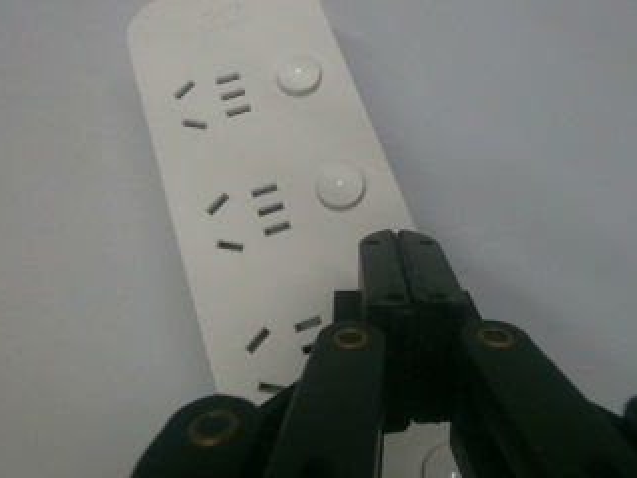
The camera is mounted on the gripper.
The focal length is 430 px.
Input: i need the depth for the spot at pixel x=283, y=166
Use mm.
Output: About 132 millimetres.
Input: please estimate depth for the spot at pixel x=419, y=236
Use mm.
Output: About 96 millimetres.
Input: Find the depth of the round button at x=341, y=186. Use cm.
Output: About 12.8 centimetres.
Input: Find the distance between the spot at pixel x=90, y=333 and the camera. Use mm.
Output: About 152 millimetres.
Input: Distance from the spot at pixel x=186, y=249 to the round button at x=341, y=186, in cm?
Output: About 4.8 centimetres.
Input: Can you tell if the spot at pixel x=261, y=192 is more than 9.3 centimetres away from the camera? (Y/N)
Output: Y.
